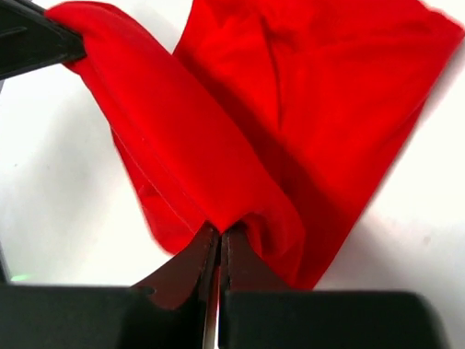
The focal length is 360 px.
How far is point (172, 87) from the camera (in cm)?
18.7
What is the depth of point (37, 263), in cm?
51.8
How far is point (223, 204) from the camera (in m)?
0.137
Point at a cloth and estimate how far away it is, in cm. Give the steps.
Pixel: (295, 86)
Edges: (68, 62), (399, 152)
Apparent size = sqrt((399 - 68)^2 + (152 - 62)^2) = 343 px
Physical size: about 22.5 cm
Distance from the camera = focal length * physical size / apparent size = 360 * 22.5 / 343 = 23.6 cm
